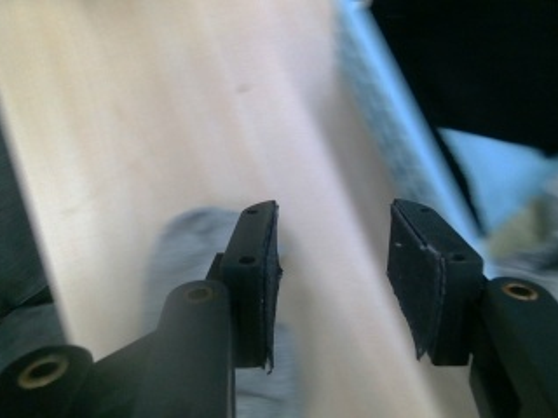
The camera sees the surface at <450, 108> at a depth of 8.4 in.
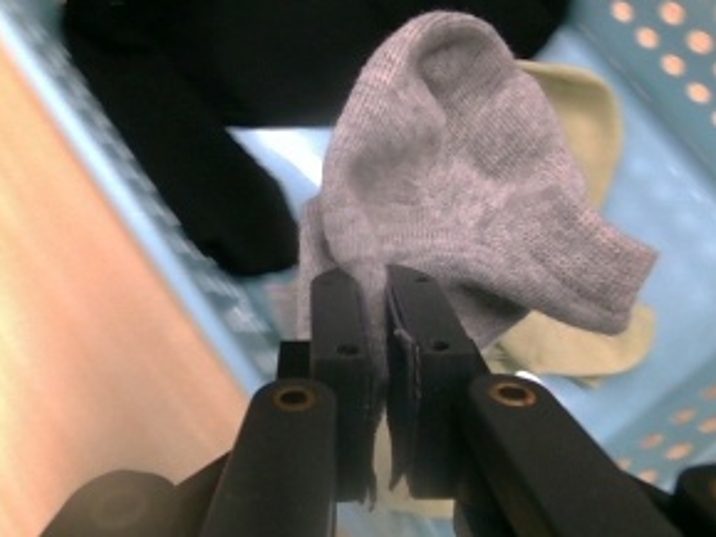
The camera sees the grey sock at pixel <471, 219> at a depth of 5.7 in.
